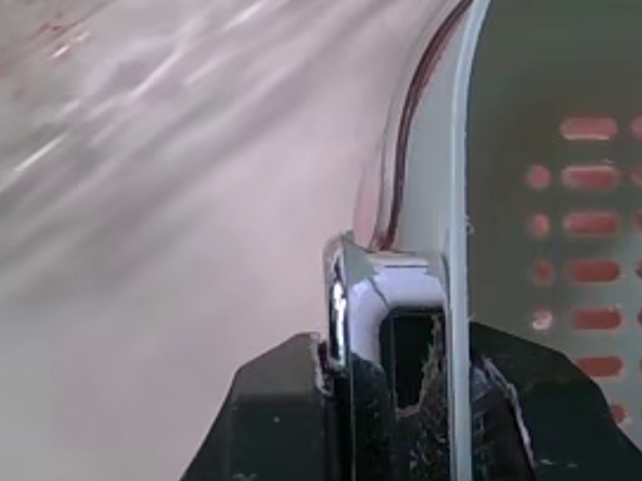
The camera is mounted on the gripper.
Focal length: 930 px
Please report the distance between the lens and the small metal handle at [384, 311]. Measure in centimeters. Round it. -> 8 cm from the camera.
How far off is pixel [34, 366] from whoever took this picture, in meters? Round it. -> That's 0.20 m.
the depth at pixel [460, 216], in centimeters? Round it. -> Somewhere near 8 cm.
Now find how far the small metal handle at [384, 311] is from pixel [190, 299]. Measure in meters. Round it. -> Straight line: 0.13 m.
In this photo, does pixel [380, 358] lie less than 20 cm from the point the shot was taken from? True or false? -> true
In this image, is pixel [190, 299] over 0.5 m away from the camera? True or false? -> false
